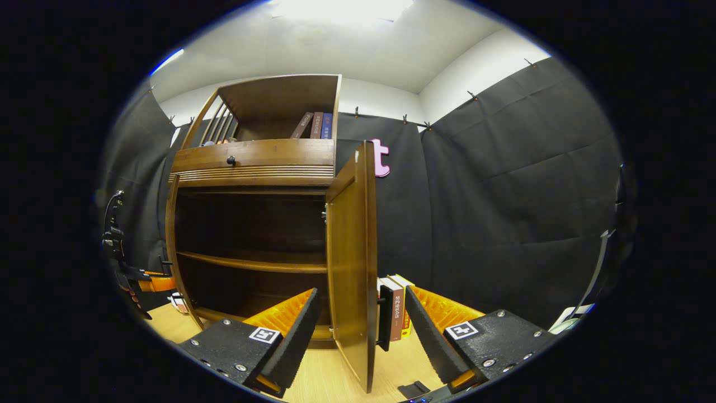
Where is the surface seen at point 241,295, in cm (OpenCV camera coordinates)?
(-62.9, 54.7, 68.5)

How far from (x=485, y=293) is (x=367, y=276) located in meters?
0.922

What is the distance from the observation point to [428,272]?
1.057 metres

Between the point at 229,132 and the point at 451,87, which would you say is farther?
the point at 451,87

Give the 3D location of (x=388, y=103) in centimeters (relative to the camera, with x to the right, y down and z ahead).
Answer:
(41.7, -165.2, 214.5)

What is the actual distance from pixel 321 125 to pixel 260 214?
1.848ft

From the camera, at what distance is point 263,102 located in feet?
2.284

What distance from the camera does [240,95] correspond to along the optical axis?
0.595 metres

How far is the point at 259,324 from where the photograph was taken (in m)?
0.073

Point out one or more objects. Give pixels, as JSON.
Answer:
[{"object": "counter", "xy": [330, 380]}]

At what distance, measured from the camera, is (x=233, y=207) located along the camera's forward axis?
0.734 m

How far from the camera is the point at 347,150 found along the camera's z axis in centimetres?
114.1

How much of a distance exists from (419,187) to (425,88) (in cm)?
230.7

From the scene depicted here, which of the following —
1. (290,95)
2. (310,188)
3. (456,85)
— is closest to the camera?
(310,188)

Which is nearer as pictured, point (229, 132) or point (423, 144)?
point (229, 132)

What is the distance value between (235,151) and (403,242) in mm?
1031

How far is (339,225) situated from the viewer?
29.9 cm

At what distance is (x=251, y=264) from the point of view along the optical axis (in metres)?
0.408
